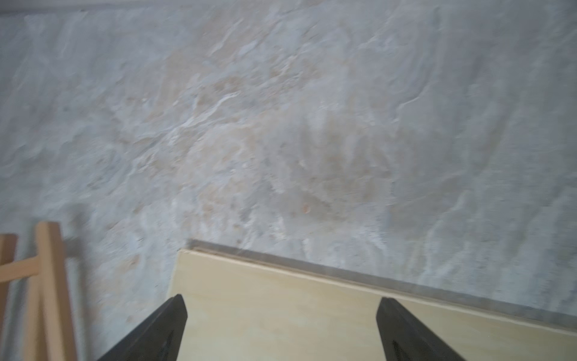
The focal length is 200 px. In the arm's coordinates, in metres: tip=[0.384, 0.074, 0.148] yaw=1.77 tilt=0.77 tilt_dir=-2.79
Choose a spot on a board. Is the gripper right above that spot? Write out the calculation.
Board: at (265, 311)
Going straight down, the gripper lands at: (298, 277)
Offset right in the picture ≈ -0.035 m
Offset up in the picture ≈ -0.034 m
Picture right, in the arm's axes = (cos(yaw), sin(yaw)) = (cos(1.77), sin(1.77)) = (-0.198, 0.980)
Picture up, in the arm's axes = (-sin(yaw), cos(yaw)) = (-0.980, -0.198)
Move = offset right · picture right + offset up · picture up = -0.035 · (-0.198, 0.980) + (-0.034) · (-0.980, -0.198) = (0.040, -0.028) m
New position = tip + move = (0.384, 0.074) + (0.040, -0.028) = (0.424, 0.046) m
Distance to move = √(0.040² + (-0.028)²) = 0.049 m
Lined up (within 0.02 m)? 0.049 ≥ 0.02, so no
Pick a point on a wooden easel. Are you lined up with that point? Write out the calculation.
Wooden easel: at (49, 337)
Going straight down, the gripper lands at: (298, 277)
Offset right in the picture ≈ -0.287 m
Offset up in the picture ≈ -0.067 m
Picture right, in the arm's axes = (cos(yaw), sin(yaw)) = (cos(1.77), sin(1.77)) = (-0.198, 0.980)
Picture up, in the arm's axes = (-sin(yaw), cos(yaw)) = (-0.980, -0.198)
Move = offset right · picture right + offset up · picture up = -0.287 · (-0.198, 0.980) + (-0.067) · (-0.980, -0.198) = (0.122, -0.268) m
New position = tip + move = (0.384, 0.074) + (0.122, -0.268) = (0.506, -0.194) m
Distance to move = √(0.122² + (-0.268)²) = 0.294 m
Lined up (within 0.02 m)? 0.294 ≥ 0.02, so no
